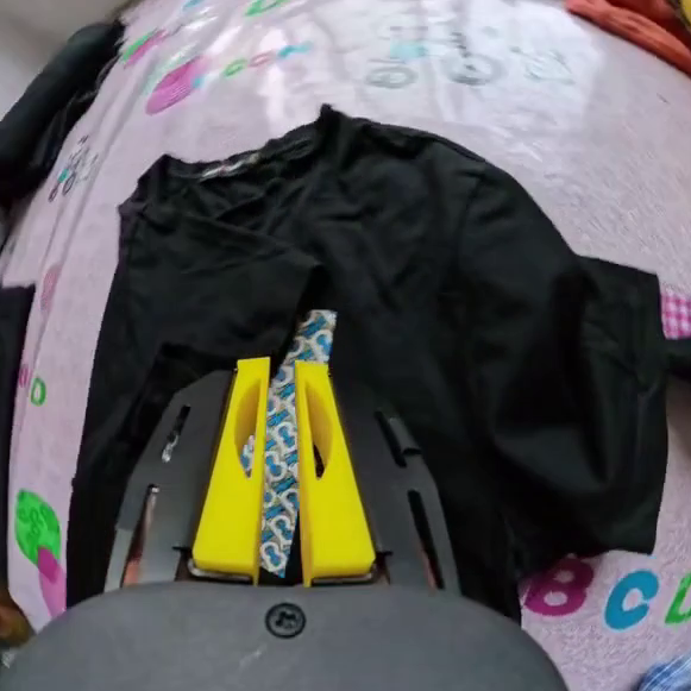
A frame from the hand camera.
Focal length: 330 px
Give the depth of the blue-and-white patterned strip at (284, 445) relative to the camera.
0.215 metres
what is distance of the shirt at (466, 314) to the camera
0.183 metres
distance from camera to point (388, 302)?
0.214 metres
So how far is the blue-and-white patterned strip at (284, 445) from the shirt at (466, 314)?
0.141 metres
